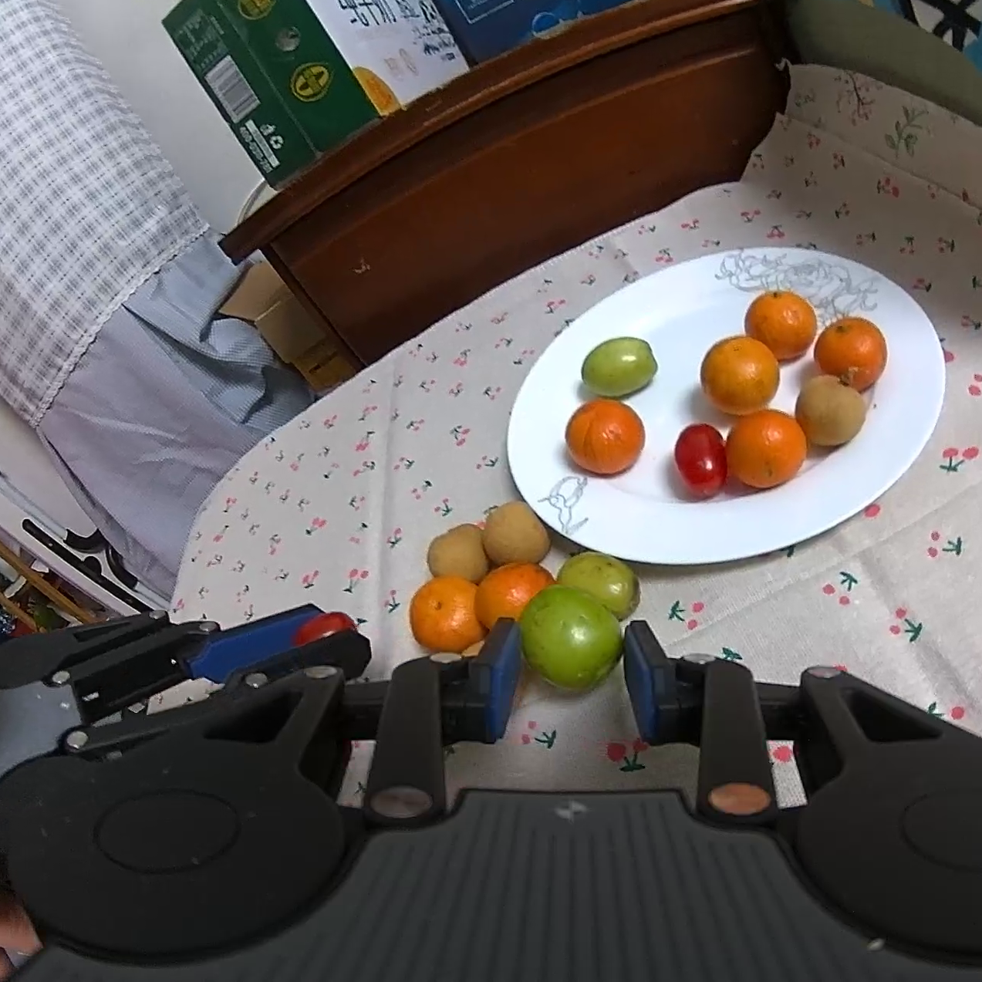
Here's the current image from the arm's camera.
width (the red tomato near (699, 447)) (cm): 1.9
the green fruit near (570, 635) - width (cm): 2.9
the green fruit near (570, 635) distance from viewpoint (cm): 14.6
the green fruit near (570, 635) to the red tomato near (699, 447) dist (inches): 3.9
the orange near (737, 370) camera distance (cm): 21.7
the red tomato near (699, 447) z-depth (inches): 8.4
